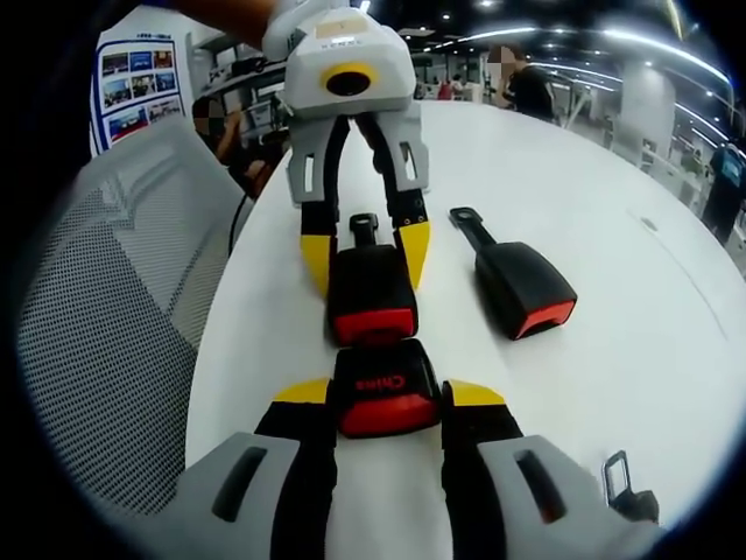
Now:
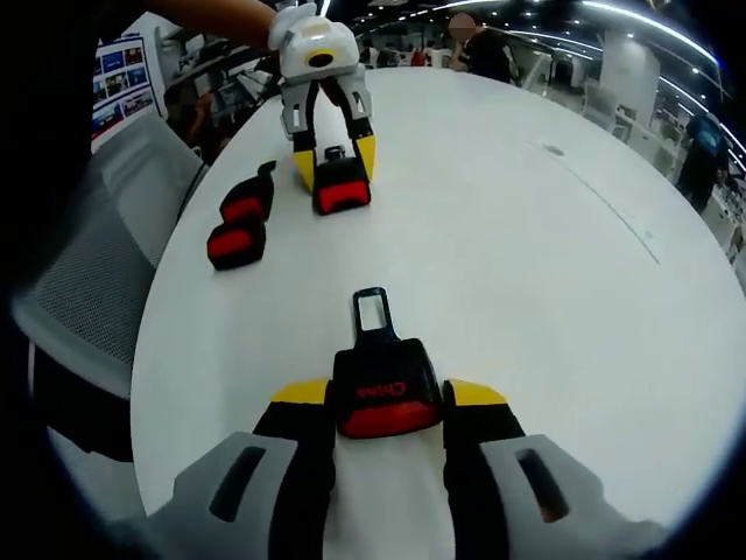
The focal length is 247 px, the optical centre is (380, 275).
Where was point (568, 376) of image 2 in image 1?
out of view
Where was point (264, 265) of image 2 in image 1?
hidden
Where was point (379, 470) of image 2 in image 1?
moved
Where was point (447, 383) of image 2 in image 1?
on the gripper
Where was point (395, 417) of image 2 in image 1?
moved
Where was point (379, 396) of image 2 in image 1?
on the gripper
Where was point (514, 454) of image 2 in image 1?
on the gripper
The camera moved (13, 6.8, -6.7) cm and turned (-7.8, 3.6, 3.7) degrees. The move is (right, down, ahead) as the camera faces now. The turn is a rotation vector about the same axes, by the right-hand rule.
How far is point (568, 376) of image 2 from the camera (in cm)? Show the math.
Same point in image 1: out of view, so can't triangulate
Estimated depth ~ 11.0 cm
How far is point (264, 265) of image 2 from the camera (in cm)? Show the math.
Same point in image 1: hidden, so can't triangulate
Estimated depth ~ 18.7 cm
